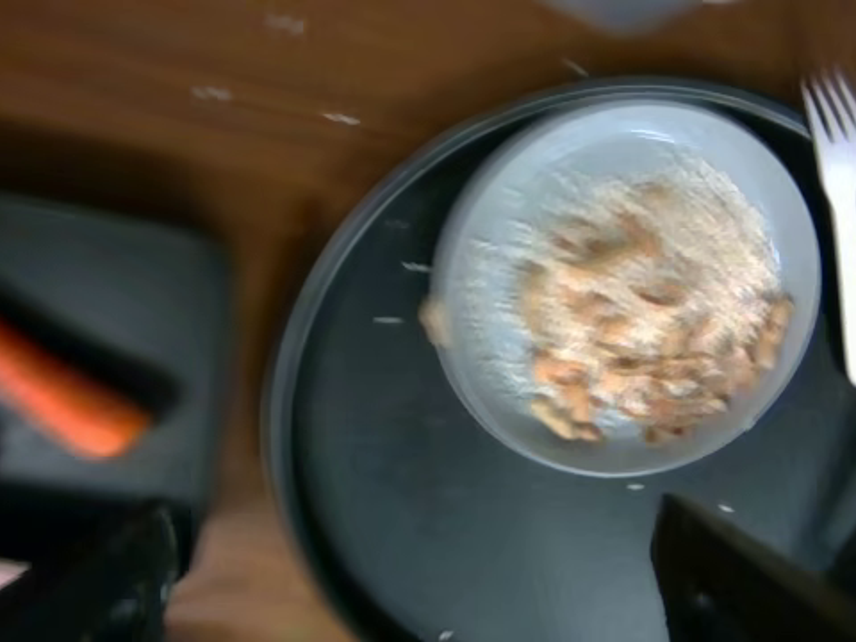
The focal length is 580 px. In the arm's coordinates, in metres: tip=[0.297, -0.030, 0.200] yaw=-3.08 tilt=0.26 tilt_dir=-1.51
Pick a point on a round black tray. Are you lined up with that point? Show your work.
Round black tray: pixel (364, 518)
Where the gripper would land: (416, 306)
Error right in the image ≈ -0.028 m
Error up in the image ≈ -0.123 m
Image right, in the arm's axes = (cos(yaw), sin(yaw)) = (cos(-3.08), sin(-3.08)) = (-0.998, -0.062)
Image up, in the arm's axes = (-sin(yaw), cos(yaw)) = (0.062, -0.998)
Move = error right × image right + error up × image up = -0.028 × (-0.998, -0.062) + (-0.123) × (0.062, -0.998) = (0.020, 0.124) m
Target = tip + move = (0.297, -0.030) + (0.020, 0.124) = (0.317, 0.094) m
Length of the move = √(0.020² + 0.124²) = 0.126 m
Lined up (within 0.02 m)? 0.126 ≥ 0.02, so no
